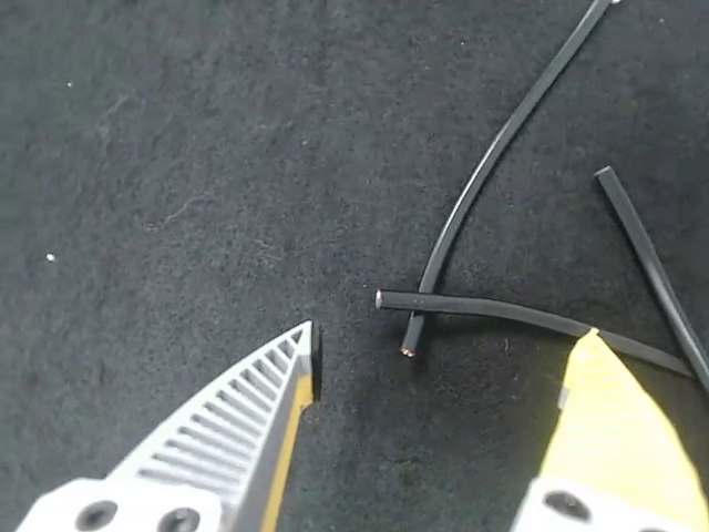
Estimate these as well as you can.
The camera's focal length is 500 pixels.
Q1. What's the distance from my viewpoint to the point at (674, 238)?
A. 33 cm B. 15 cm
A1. B

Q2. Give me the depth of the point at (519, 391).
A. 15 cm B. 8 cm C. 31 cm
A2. A

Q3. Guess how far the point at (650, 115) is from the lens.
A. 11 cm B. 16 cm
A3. B

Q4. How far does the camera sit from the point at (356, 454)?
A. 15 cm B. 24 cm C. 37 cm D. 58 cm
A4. A

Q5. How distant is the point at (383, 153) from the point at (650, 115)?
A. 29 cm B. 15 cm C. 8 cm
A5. C

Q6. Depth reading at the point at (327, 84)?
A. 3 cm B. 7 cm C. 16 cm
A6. C

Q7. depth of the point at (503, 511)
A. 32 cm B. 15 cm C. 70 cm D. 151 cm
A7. B

